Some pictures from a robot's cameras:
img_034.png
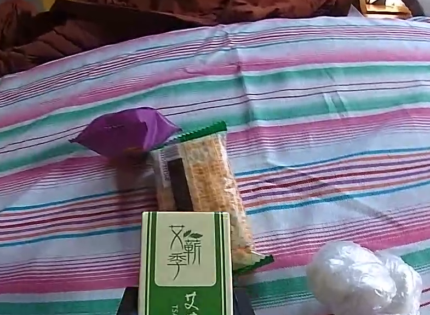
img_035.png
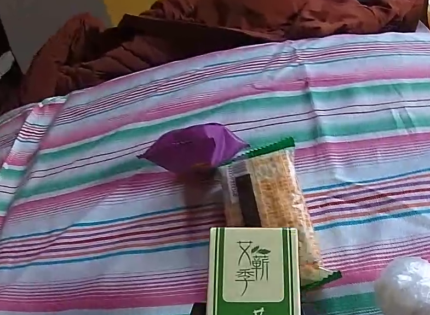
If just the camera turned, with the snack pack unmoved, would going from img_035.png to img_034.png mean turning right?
yes
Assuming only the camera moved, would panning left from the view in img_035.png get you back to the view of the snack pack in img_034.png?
no
